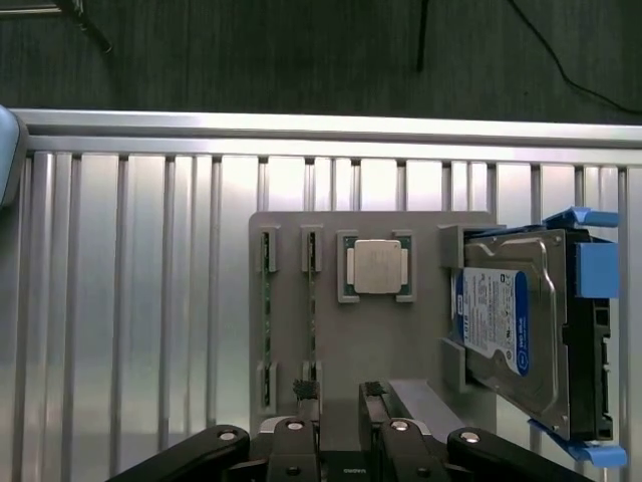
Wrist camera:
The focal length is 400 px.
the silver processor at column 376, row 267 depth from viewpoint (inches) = 13
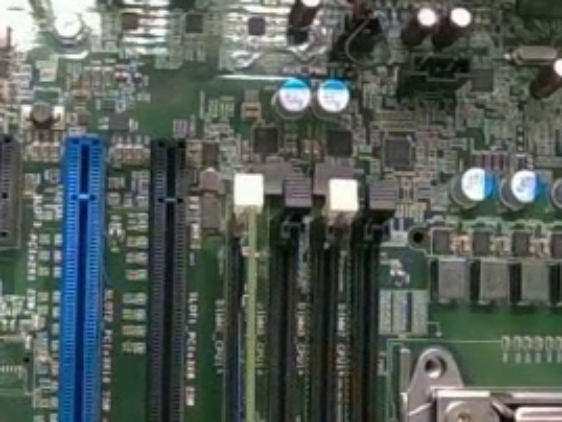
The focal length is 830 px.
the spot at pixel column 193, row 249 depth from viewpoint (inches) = 8
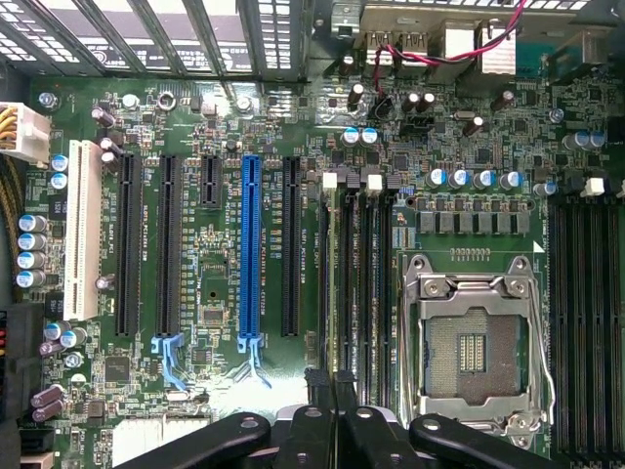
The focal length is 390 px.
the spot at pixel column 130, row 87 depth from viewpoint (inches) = 8
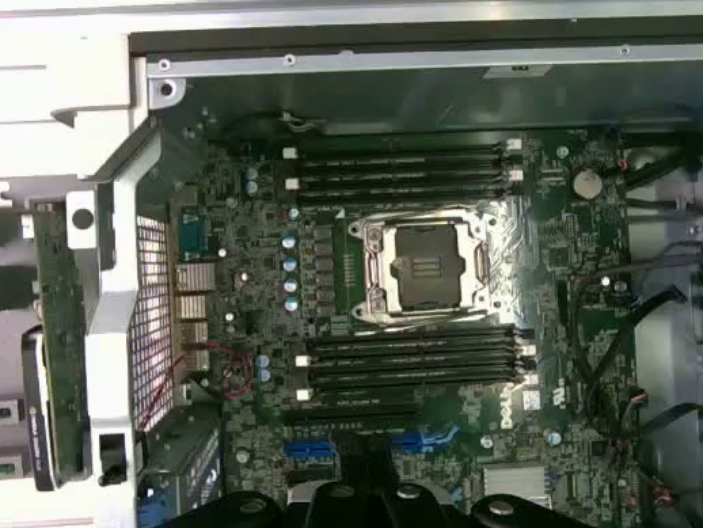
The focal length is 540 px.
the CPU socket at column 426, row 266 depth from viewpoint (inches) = 14
